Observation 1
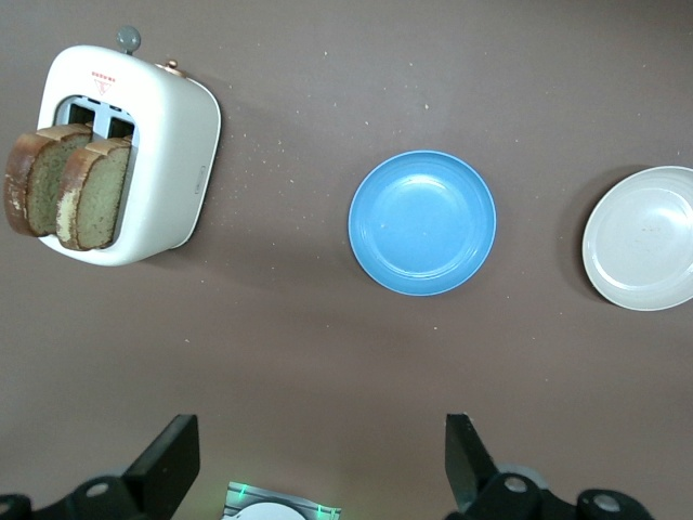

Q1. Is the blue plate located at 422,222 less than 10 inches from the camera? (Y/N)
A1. N

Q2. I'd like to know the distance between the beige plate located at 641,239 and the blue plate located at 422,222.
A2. I'd say 11.9 inches.

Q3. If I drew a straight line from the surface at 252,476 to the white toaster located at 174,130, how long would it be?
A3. They're about 22.2 inches apart.

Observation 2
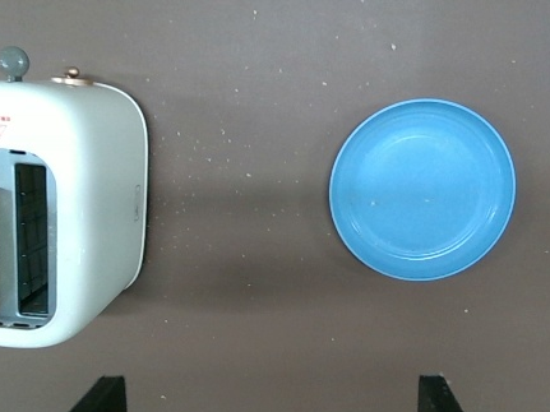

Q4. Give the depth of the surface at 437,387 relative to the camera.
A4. Somewhere near 5.3 inches.

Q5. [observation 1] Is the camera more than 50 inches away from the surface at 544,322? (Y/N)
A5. N

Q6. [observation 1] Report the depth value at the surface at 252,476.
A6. 27.7 inches, roughly.

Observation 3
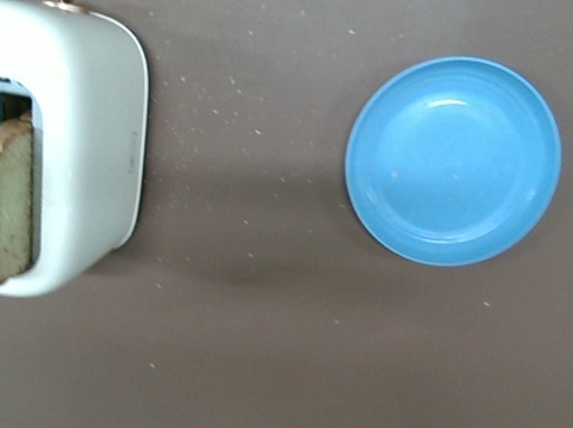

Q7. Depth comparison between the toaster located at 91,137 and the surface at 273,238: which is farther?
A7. The surface at 273,238 sits farther back.

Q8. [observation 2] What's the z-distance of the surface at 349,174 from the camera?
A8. I'd estimate 21.0 inches.

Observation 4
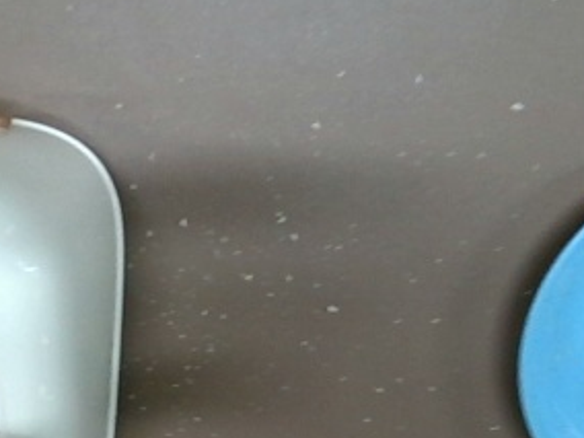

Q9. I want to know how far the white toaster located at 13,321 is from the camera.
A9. The camera is 9.4 inches from the white toaster located at 13,321.

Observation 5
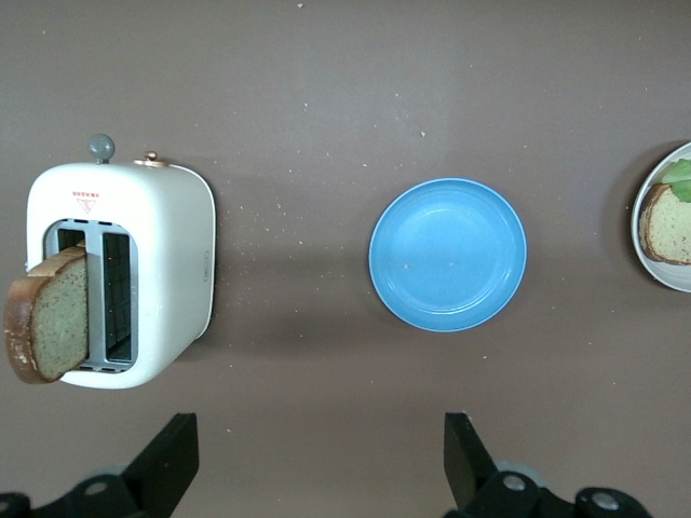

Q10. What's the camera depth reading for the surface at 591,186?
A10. That's 21.1 inches.

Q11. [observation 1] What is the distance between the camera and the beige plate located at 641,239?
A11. The camera is 22.6 inches from the beige plate located at 641,239.

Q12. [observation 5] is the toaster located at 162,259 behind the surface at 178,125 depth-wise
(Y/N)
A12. N

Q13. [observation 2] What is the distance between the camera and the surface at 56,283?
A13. Close to 16.3 inches.

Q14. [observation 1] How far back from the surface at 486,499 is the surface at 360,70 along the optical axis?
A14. 17.6 inches behind.

